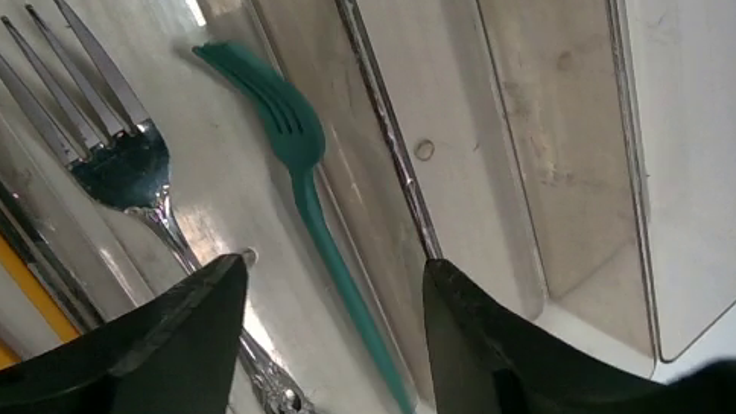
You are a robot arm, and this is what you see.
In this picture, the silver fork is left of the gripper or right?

left

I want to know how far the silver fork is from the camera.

16.9 centimeters

